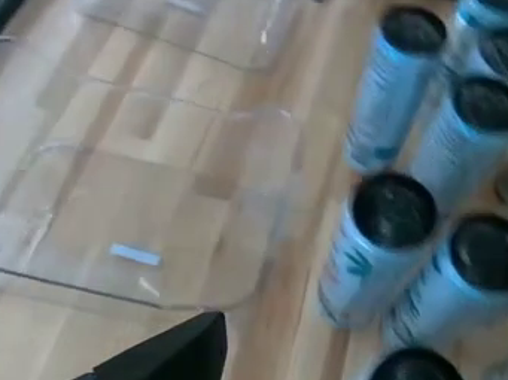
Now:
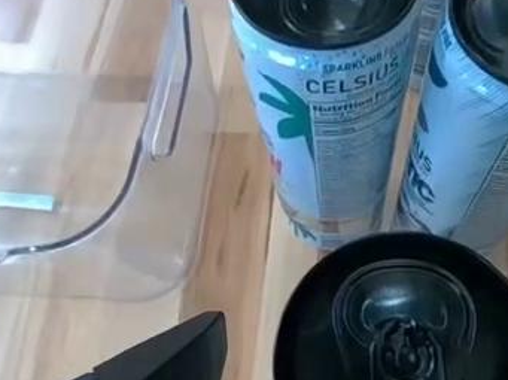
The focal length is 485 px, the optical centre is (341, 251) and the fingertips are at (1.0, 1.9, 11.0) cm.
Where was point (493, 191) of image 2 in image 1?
[453, 321]
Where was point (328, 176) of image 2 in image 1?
[363, 295]
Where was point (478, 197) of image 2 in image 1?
[446, 323]
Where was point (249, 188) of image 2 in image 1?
[292, 275]
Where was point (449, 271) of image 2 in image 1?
[436, 367]
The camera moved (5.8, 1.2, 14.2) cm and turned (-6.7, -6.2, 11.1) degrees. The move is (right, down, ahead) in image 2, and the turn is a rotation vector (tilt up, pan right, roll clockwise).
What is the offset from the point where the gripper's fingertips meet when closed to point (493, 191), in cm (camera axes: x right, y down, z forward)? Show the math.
In image 1: (453, 321)
Lens distortion: small
Without the rotation = (453, 321) rotated by (6.7, 6.2, -11.1) degrees = (515, 237)
Parallax in y = 237 - 191 = 46 px
Pixels from centre = 237 - 251 = -14 px
Depth = (focal length · move down - pixels from centre · move ahead) / parallax = (485 · 1.2 - (-14) · 14.2) / 46 = (582 - (-198.8)) / 46 = 780.8 / 46 = 17.0 cm
Right of the camera = (x - centre x) · depth / focal length = (493 - 341) · 17.0 / 485 = 5.3 cm
Down from the camera = (y - centre y) · depth / focal length = (191 - 251) · 17.0 / 485 = -2.1 cm
Offset = (right, down, depth) - fingertips = (5.3, -2.1, 17.0) - (1.0, 1.9, 11.0) = (4.3, -4.0, 6.0) cm
Would the fingertips close on that exact spot? no
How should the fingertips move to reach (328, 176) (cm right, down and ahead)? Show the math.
In image 1: (363, 295)
Lens distortion: small
Without the rotation = (363, 295) rotated by (6.7, 6.2, -11.1) degrees = (418, 228)
Parallax in x = 418 - 328 = 90 px
Pixels from centre = 418 - 341 = 77 px
Depth = (focal length · move right - pixels from centre · move ahead) / parallax = (485 · 5.8 - 77 · 14.2) / 90 = (2813 - 1093.4) / 90 = 1719.6 / 90 = 19.1 cm
Right of the camera = (x - centre x) · depth / focal length = (328 - 341) · 19.1 / 485 = -0.5 cm
Down from the camera = (y - centre y) · depth / focal length = (176 - 251) · 19.1 / 485 = -3.0 cm
Offset = (right, down, depth) - fingertips = (-0.5, -3.0, 19.1) - (1.0, 1.9, 11.0) = (-1.5, -4.9, 8.1) cm
Would the fingertips close on that exact spot? no
